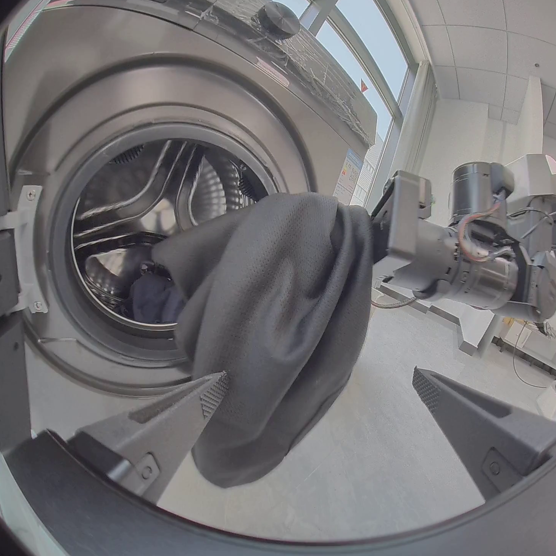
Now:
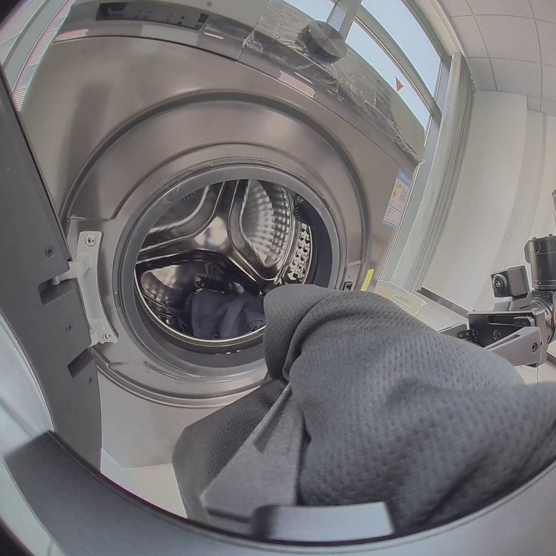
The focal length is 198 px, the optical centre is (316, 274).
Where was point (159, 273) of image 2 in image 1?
[105, 261]
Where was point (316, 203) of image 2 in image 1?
[258, 170]
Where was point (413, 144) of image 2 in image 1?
[364, 126]
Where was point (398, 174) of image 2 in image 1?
[348, 154]
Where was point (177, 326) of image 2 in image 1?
[120, 314]
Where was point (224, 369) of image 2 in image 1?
[163, 353]
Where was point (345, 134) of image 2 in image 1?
[293, 107]
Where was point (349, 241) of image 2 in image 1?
hidden
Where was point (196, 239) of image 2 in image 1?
[143, 220]
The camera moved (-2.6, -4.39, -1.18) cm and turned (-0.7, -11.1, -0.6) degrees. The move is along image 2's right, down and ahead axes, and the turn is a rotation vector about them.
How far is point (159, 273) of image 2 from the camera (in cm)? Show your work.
Same point in image 1: (105, 261)
Lens distortion: too large to triangulate
Depth ≈ 41.8 cm
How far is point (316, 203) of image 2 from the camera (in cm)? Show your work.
Same point in image 1: (258, 170)
Lens distortion: too large to triangulate
Depth ≈ 25.6 cm
